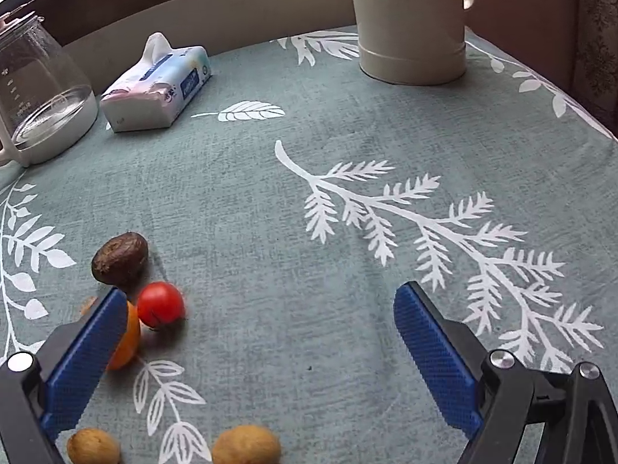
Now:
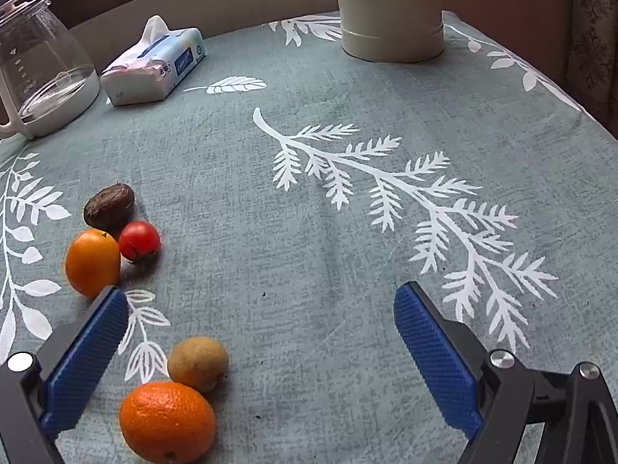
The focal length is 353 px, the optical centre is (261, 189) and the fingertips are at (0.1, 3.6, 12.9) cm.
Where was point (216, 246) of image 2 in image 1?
[250, 311]
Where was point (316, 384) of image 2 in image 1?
out of view
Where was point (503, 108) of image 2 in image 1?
[538, 138]
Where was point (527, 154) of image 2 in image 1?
[567, 190]
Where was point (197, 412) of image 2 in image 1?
out of view
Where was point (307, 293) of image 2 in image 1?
[359, 366]
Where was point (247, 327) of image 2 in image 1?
[294, 406]
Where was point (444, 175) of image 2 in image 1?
[490, 221]
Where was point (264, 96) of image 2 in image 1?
[285, 126]
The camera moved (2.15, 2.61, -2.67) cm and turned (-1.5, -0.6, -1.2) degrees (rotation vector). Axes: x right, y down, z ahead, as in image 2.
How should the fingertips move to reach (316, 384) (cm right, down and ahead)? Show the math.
Same point in image 1: out of view, so can't triangulate
Depth by eye ~ 13.6 cm
Right of the camera ~ 2.4 cm
Down from the camera ~ 8.6 cm
Offset = (right, down, depth) - fingertips = (2.4, 8.6, 13.6) - (0.1, 3.6, 12.9) = (2.3, 5.0, 0.7) cm
Between the fingers? no
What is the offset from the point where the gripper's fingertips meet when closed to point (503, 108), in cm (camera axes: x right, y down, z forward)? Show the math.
Same point in image 1: (538, 138)
Lens distortion: too large to triangulate
Depth by eye ~ 23.7 cm
Right of the camera ~ 20.2 cm
Down from the camera ~ -6.7 cm
Offset = (right, down, depth) - fingertips = (20.2, -6.7, 23.7) - (0.1, 3.6, 12.9) = (20.1, -10.3, 10.8) cm
Between the fingers? no
